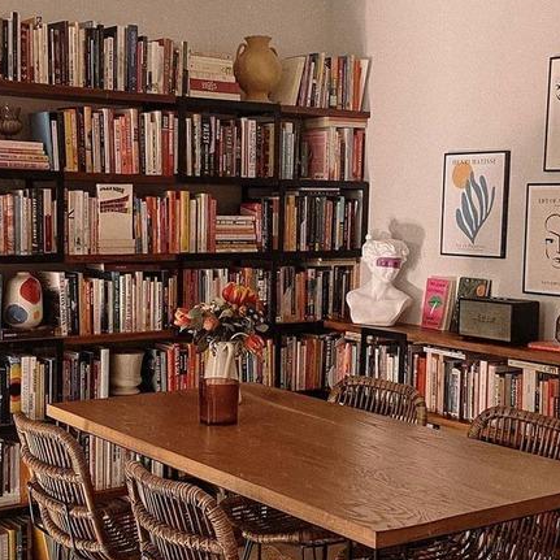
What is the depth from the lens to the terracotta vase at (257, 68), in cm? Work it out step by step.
Edges: (257, 35), (257, 102)
Real span across the view ~ 30.8 cm
Span in the image = 102 - 35 = 67 px
Focal length ~ 1090 px
Distance from the camera = focal length * real span / span in the image = 1090 * 30.8 / 67 = 501.1 cm
